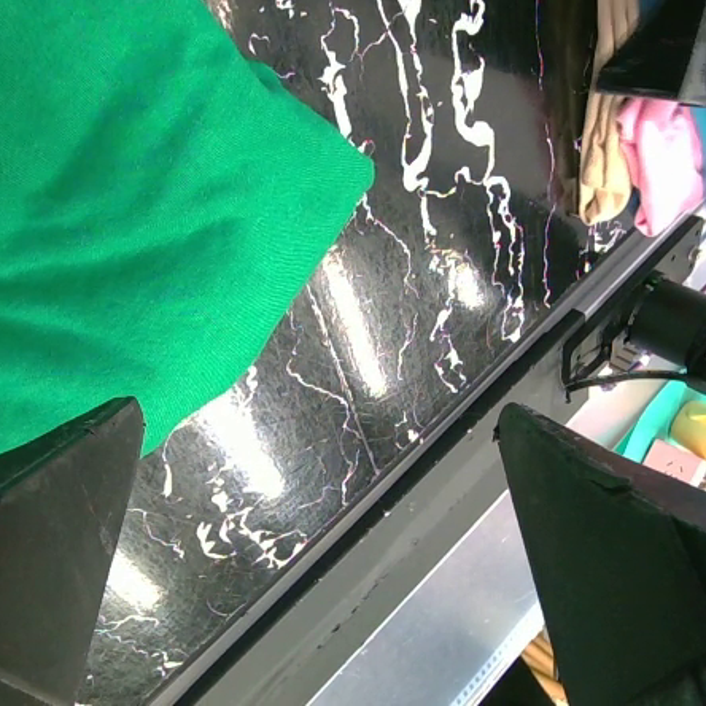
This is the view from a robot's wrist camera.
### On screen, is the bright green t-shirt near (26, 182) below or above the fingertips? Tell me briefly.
In the picture, the bright green t-shirt near (26, 182) is above the fingertips.

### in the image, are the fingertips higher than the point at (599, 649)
Yes.

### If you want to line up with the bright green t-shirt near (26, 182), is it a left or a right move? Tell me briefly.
Left.

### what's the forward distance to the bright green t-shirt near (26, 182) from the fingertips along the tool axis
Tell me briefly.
Roughly 4.4 centimeters ahead of the tips.

